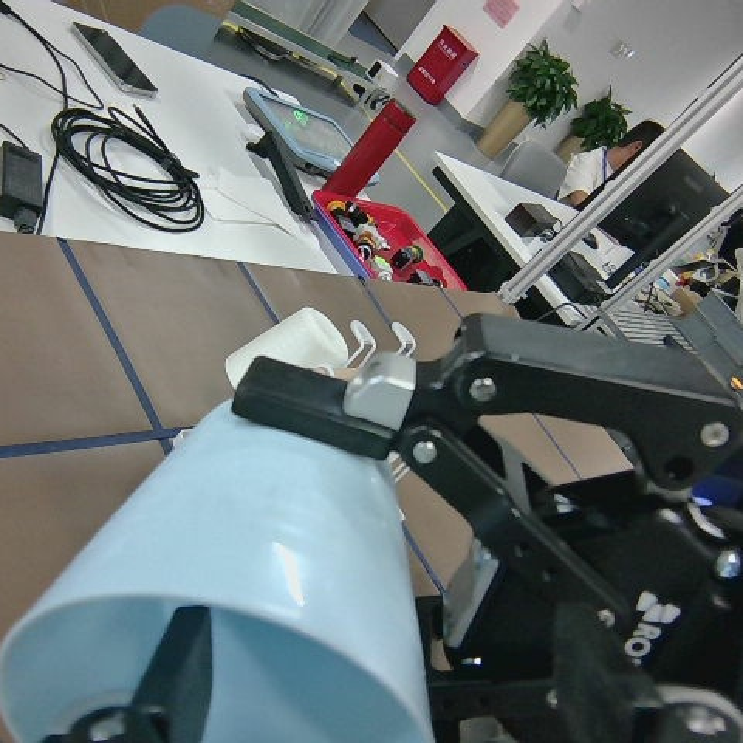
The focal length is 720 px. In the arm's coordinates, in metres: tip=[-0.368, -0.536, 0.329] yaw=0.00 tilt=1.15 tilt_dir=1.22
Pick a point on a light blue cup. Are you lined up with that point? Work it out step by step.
Light blue cup: pixel (267, 527)
Where the gripper would land if lowered straight down: (394, 631)
Gap right in the picture ≈ -0.036 m
Gap up in the picture ≈ 0.010 m
Picture right, in the arm's axes = (cos(yaw), sin(yaw)) = (cos(0.00), sin(0.00)) = (1.000, 0.000)
Picture up, in the arm's axes = (-sin(yaw), cos(yaw)) = (0.000, 1.000)
Move = gap right × picture right + gap up × picture up = -0.036 × (1.000, 0.000) + 0.010 × (0.000, 1.000) = (-0.036, 0.010) m
Target = tip + move = (-0.368, -0.536) + (-0.036, 0.010) = (-0.404, -0.526) m
Distance to move = √((-0.036)² + 0.010²) = 0.037 m
Lined up (within 0.02 m)? 0.037 ≥ 0.02, so no
